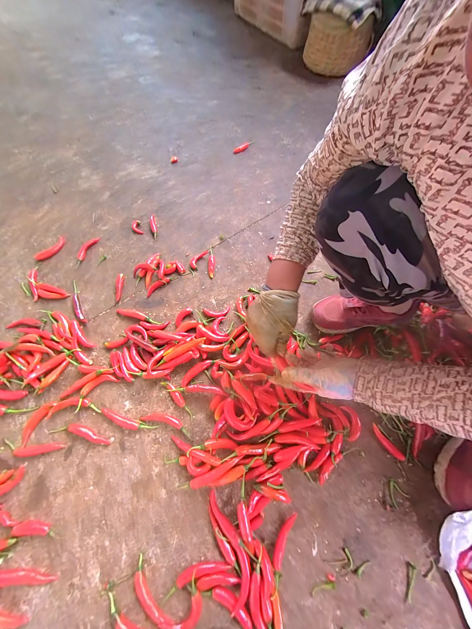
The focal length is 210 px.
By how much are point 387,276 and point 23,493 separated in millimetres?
748

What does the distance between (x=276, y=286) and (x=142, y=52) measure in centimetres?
183.1

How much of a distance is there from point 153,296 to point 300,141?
860 mm

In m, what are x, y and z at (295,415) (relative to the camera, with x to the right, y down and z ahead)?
(0.129, 0.218, 0.458)

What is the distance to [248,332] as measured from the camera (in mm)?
540

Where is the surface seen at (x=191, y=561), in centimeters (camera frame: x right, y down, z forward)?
(-8.2, 45.1, 38.7)

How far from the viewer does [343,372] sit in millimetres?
318

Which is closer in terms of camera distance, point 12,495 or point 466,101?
point 466,101

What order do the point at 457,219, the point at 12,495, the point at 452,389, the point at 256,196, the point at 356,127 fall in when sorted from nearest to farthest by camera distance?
the point at 457,219 → the point at 356,127 → the point at 452,389 → the point at 12,495 → the point at 256,196

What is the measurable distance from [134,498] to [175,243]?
63.9 cm

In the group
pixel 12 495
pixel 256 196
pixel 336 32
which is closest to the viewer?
pixel 12 495

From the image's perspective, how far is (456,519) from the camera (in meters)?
0.37

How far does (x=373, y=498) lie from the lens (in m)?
0.42

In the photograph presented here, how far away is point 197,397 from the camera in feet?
1.62

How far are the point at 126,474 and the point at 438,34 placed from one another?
69.3 cm

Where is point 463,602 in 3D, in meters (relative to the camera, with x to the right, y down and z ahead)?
(0.403, 0.511, 0.376)

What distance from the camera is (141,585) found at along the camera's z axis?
0.38 metres

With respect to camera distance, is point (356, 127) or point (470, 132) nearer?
point (470, 132)

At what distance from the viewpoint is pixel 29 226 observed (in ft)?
2.32

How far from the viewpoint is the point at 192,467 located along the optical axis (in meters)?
0.43

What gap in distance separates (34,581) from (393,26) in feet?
2.87

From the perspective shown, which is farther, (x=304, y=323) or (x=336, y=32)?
(x=336, y=32)

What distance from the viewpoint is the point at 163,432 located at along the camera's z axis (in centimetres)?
46.7
